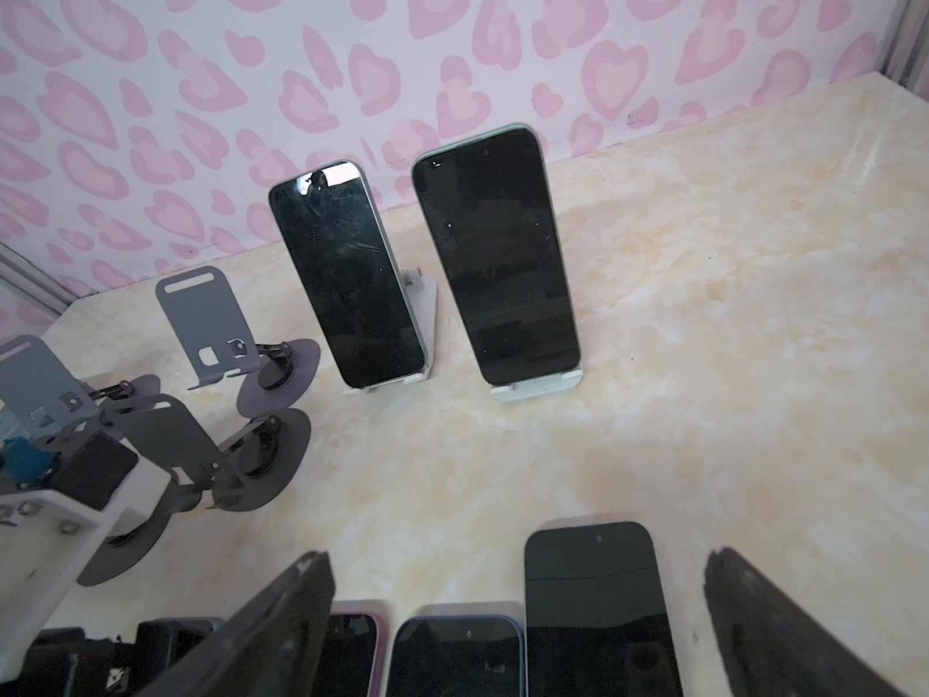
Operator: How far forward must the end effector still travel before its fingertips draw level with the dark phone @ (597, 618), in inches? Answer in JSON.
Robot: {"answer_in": 2.1}
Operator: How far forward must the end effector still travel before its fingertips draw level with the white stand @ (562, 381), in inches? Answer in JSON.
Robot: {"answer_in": 6.9}
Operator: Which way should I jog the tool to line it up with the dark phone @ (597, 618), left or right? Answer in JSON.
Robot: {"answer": "right"}
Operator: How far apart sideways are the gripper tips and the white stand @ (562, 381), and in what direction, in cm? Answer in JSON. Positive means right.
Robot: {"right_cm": 3.2}
